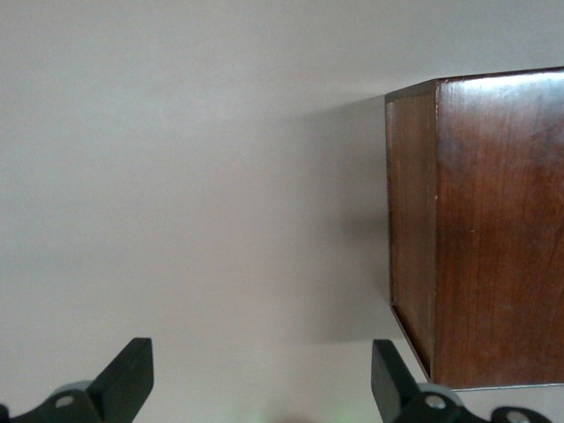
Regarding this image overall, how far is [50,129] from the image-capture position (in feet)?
1.930

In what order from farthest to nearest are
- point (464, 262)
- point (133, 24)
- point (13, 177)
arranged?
1. point (13, 177)
2. point (133, 24)
3. point (464, 262)

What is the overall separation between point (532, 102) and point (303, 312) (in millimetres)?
449

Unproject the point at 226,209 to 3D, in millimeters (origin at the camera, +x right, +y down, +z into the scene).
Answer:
(-90, -3, 605)

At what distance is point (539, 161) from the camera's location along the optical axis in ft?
1.181

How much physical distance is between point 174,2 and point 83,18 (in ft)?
0.450

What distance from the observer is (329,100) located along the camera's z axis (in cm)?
56.0

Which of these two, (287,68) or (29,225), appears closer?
(287,68)

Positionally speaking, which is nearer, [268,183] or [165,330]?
[268,183]

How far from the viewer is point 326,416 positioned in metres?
0.685

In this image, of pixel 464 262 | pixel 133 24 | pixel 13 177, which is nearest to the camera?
pixel 464 262

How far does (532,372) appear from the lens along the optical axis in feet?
1.352

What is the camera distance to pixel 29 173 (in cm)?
60.6

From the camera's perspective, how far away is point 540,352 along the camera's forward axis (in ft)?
1.331

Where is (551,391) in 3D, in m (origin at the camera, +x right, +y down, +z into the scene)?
(0.485, 0.324, 0.656)

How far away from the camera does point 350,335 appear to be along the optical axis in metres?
0.646

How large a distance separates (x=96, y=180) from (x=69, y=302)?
0.228m

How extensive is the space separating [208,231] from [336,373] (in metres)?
0.342

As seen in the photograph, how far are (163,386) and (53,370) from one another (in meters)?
0.206

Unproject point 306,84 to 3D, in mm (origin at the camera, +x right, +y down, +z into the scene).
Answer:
(36, -189, 556)

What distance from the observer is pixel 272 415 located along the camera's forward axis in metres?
0.689

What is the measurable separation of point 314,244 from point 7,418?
1.717ft

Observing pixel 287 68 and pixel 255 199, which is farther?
pixel 255 199
